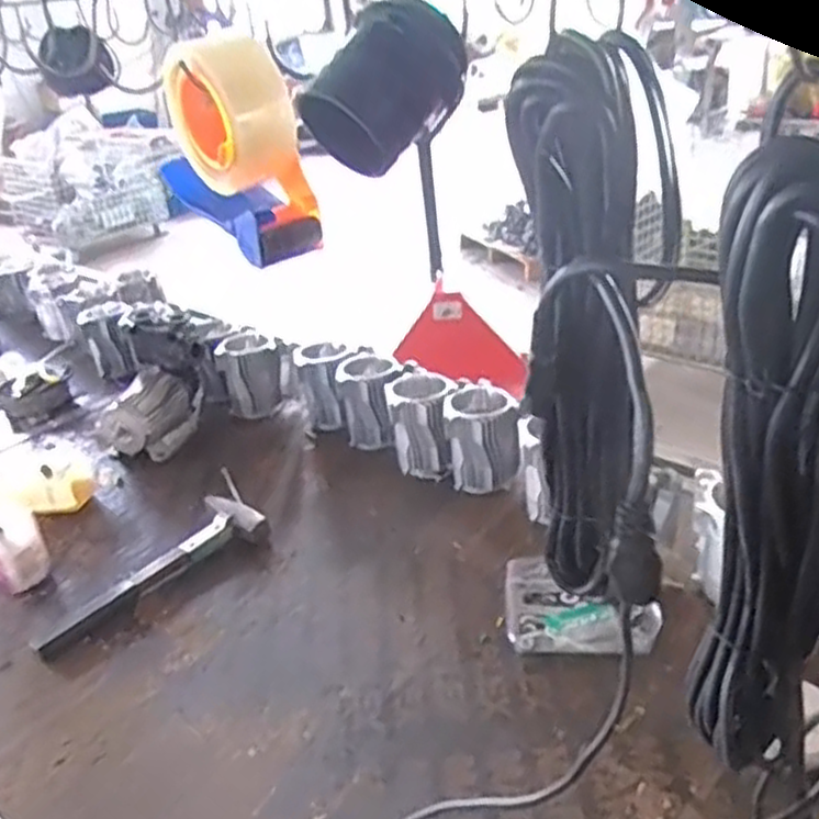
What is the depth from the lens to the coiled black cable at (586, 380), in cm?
46.3
